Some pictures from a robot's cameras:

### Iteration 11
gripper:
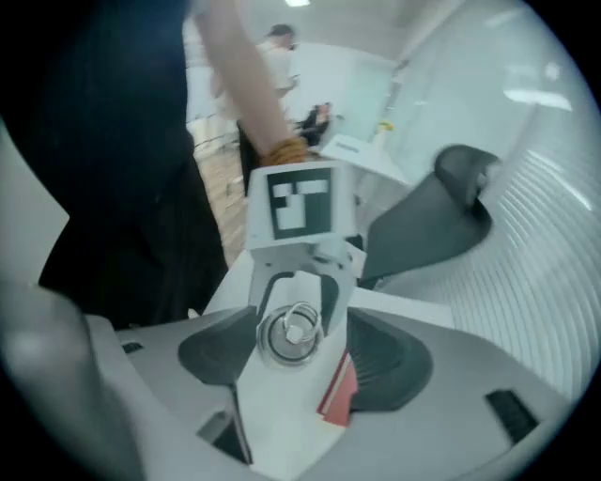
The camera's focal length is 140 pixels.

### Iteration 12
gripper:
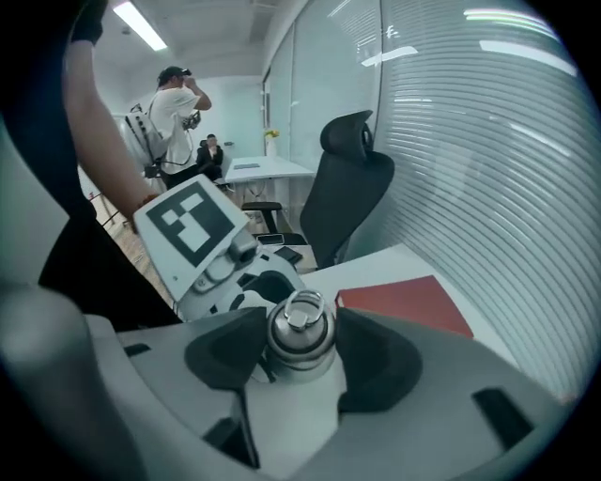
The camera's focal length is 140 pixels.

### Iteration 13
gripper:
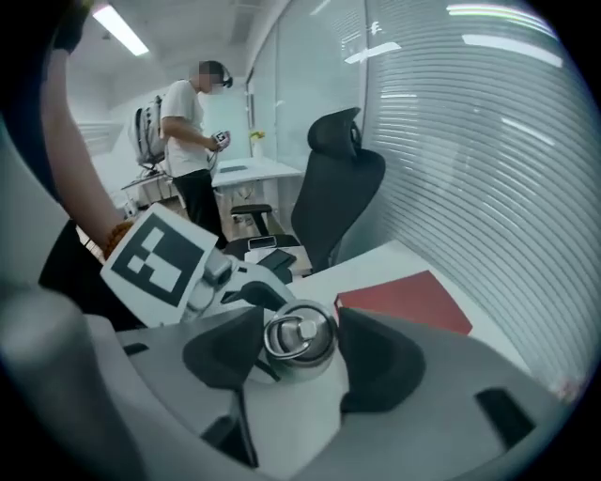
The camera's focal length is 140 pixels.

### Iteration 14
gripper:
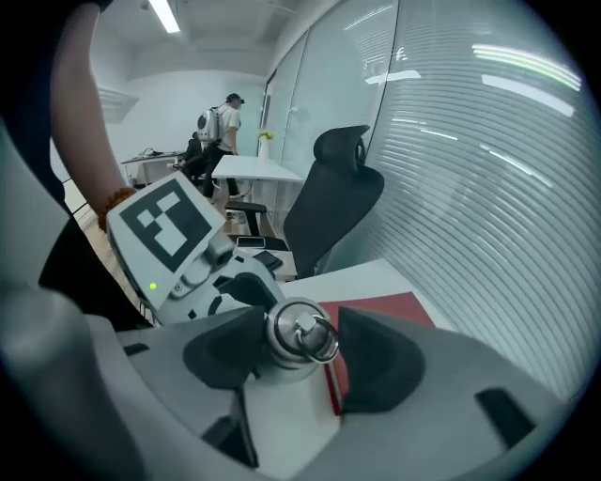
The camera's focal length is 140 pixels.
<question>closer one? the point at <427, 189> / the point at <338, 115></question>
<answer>The point at <427, 189></answer>
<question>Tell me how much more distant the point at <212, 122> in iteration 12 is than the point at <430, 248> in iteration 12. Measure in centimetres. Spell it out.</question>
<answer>One hundred seventy-four centimetres</answer>
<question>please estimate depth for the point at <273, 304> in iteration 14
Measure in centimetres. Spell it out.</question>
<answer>Seventeen centimetres</answer>
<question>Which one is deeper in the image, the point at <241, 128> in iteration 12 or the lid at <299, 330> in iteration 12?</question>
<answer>The point at <241, 128> in iteration 12</answer>
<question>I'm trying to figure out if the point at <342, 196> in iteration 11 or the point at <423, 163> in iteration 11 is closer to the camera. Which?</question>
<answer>The point at <342, 196> in iteration 11</answer>
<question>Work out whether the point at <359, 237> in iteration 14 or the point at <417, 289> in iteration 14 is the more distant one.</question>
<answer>The point at <359, 237> in iteration 14</answer>
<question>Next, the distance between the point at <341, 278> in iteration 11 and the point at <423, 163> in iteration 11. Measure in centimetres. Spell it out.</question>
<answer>Ninety-three centimetres</answer>
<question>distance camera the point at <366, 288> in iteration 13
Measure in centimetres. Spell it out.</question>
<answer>Twenty-four centimetres</answer>
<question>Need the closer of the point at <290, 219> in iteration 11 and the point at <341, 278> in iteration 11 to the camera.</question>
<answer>The point at <290, 219> in iteration 11</answer>
